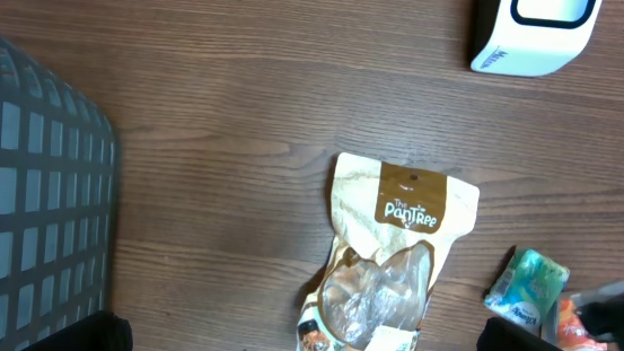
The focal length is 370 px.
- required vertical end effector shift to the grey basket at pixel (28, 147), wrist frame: Up 5 millimeters
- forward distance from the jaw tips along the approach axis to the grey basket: 145 millimeters
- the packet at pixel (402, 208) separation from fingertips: 277 millimeters
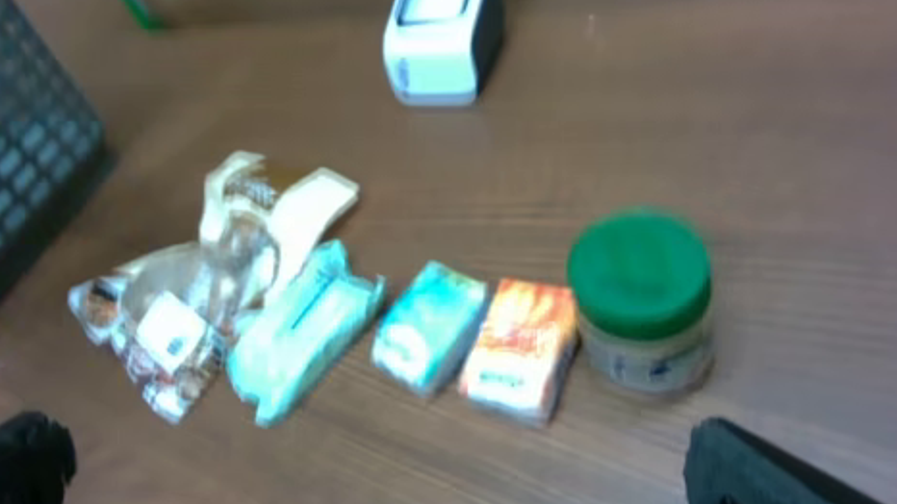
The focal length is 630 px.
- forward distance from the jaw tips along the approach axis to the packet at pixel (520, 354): 217 millimeters
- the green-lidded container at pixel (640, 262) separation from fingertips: 234 millimeters
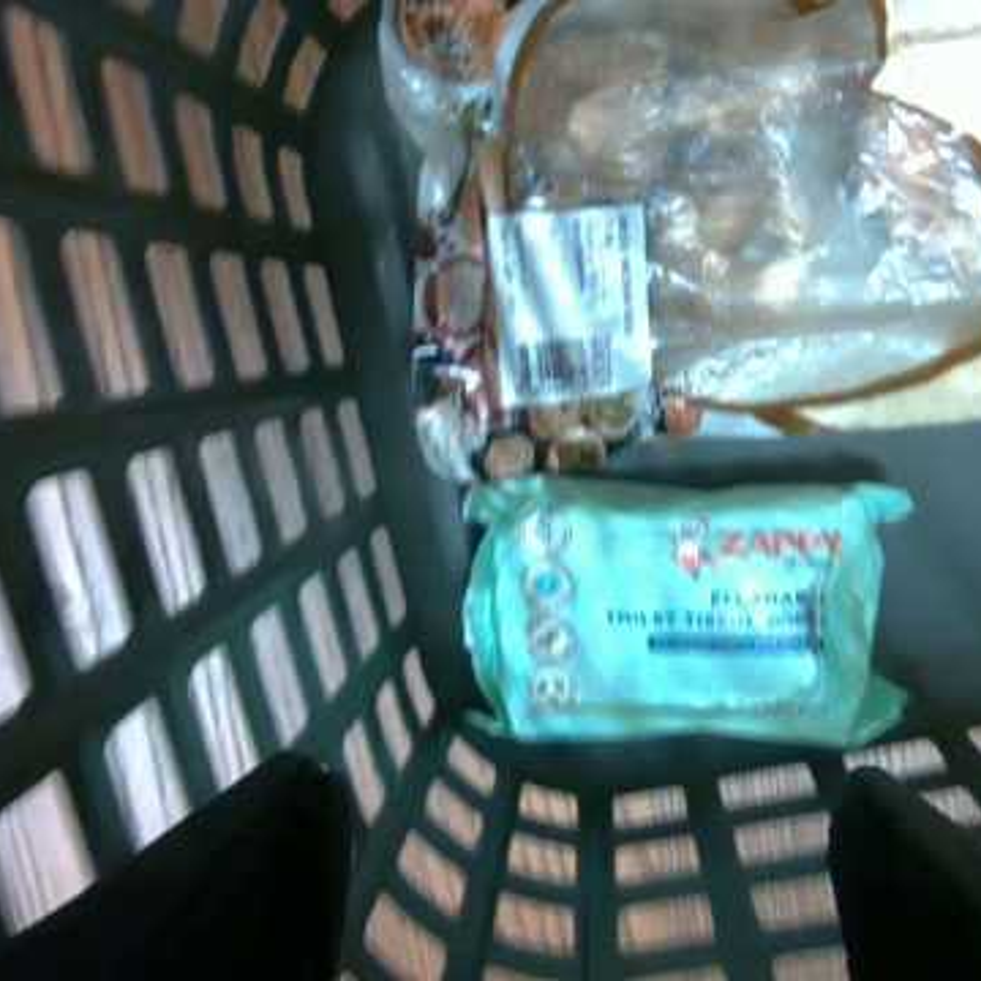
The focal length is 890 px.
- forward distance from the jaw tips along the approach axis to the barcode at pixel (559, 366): 155 millimeters
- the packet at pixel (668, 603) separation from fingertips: 147 millimeters
